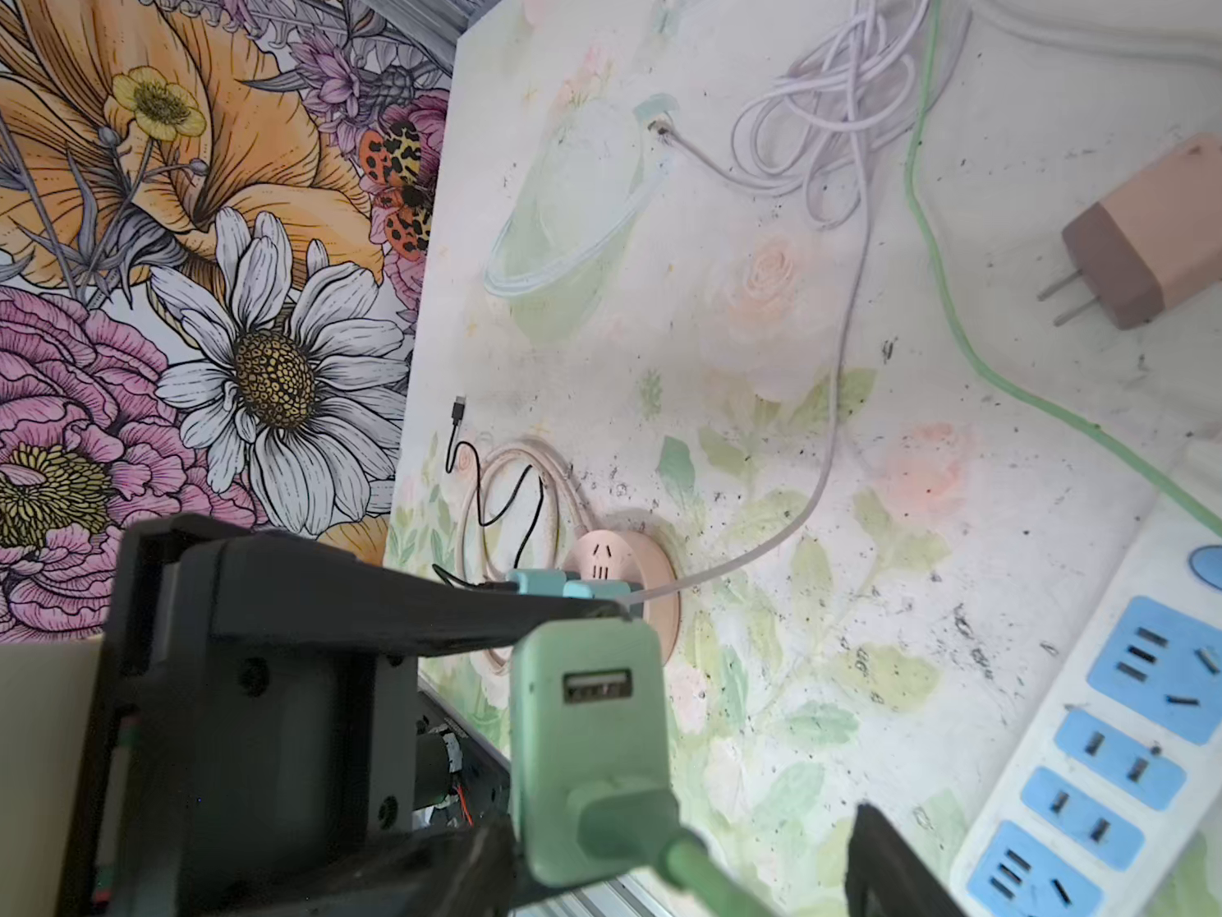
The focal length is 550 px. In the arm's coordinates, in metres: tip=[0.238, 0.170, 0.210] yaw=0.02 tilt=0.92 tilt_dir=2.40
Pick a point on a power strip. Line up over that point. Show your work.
Power strip: at (1183, 665)
Spot straight below the gripper: (990, 686)
Gap right in the image ≈ 0.064 m
Gap up in the image ≈ 0.017 m
Image right, in the arm's axes = (cos(yaw), sin(yaw)) = (cos(0.02), sin(0.02)) = (1.000, 0.020)
Image up, in the arm's axes = (-sin(yaw), cos(yaw)) = (-0.020, 1.000)
Move = gap right · image right + gap up · image up = 0.064 · (1.000, 0.020) + 0.017 · (-0.020, 1.000) = (0.064, 0.018) m
Goal = tip + move = (0.238, 0.170) + (0.064, 0.018) = (0.302, 0.188) m
Length of the move = √(0.064² + 0.018²) = 0.066 m
Lined up already (within 0.02 m)? 0.066 ≥ 0.02, so no
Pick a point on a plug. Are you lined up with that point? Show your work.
Plug: at (1183, 223)
Spot straight below the gripper: (990, 686)
Gap right in the image ≈ 0.075 m
Gap up in the image ≈ 0.156 m
Image right, in the arm's axes = (cos(yaw), sin(yaw)) = (cos(0.02), sin(0.02)) = (1.000, 0.020)
Image up, in the arm's axes = (-sin(yaw), cos(yaw)) = (-0.020, 1.000)
Move = gap right · image right + gap up · image up = 0.075 · (1.000, 0.020) + 0.156 · (-0.020, 1.000) = (0.072, 0.158) m
Goal = tip + move = (0.238, 0.170) + (0.072, 0.158) = (0.310, 0.328) m
Length of the move = √(0.072² + 0.158²) = 0.174 m
Lined up (within 0.02 m)? 0.174 ≥ 0.02, so no
